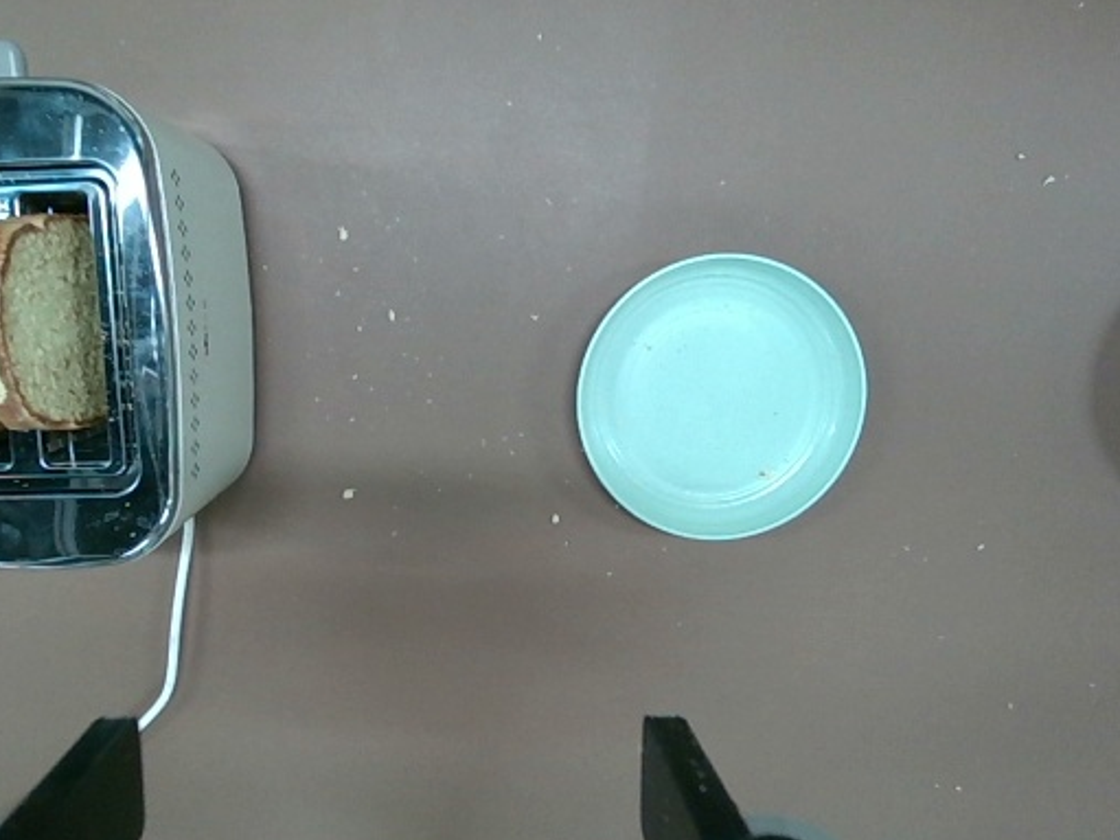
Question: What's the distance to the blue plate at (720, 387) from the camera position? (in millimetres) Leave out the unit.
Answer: 596

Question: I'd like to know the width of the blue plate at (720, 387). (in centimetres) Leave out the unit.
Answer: 19.8

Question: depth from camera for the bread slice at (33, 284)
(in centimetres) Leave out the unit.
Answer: 40.1

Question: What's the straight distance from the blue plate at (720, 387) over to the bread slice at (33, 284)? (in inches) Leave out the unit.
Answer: 17.2

